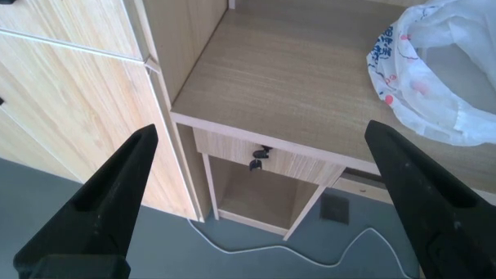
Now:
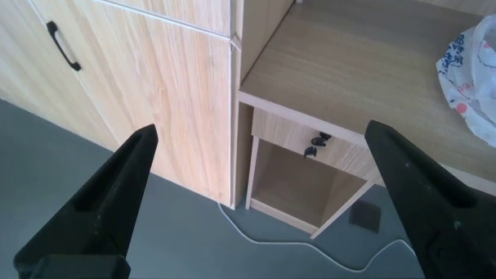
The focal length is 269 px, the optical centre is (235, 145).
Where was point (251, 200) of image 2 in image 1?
[219, 212]
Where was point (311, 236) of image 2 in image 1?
[284, 238]
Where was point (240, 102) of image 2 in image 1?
[177, 123]
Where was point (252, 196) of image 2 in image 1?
[219, 208]
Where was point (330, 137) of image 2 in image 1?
[271, 149]
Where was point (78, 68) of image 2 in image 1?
[1, 101]
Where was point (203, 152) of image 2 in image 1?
[155, 173]
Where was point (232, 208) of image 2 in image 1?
[201, 221]
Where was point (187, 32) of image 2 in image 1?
[99, 58]
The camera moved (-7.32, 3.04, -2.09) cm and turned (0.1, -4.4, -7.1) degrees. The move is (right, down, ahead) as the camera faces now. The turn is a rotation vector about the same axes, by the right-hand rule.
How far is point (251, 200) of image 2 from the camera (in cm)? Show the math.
In image 1: (219, 212)
Lens distortion: small
Without the rotation = (219, 212) rotated by (-0.1, 4.4, 7.1) degrees = (231, 211)
Shift in x = 231 - 251 = -20 px
Pixels from centre = 231 - 235 = -4 px
Depth = (focal length * move right - pixels from centre * move ahead) / shift = (269 * (-7.32) - (-4) * (-2.09)) / (-20) = (-1969.08 - 8.36) / (-20) = -1977.44 / (-20) = 98.9 cm
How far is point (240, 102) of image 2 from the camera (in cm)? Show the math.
In image 1: (177, 123)
Lens distortion: small
Without the rotation = (177, 123) rotated by (-0.1, 4.4, 7.1) degrees = (201, 118)
Shift in x = 201 - 240 = -39 px
Pixels from centre = 201 - 235 = -34 px
Depth = (focal length * move right - pixels from centre * move ahead) / shift = (269 * (-7.32) - (-34) * (-2.09)) / (-39) = (-1969.08 - 71.06) / (-39) = -2040.14 / (-39) = 52.3 cm
